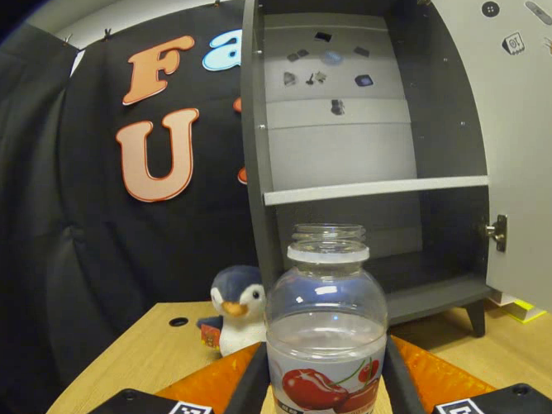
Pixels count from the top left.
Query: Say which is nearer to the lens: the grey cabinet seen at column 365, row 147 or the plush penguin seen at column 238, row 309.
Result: plush penguin
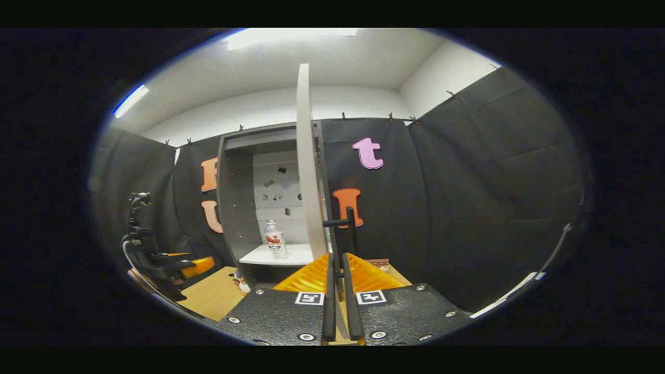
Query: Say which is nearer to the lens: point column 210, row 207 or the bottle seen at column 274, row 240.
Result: bottle seen at column 274, row 240
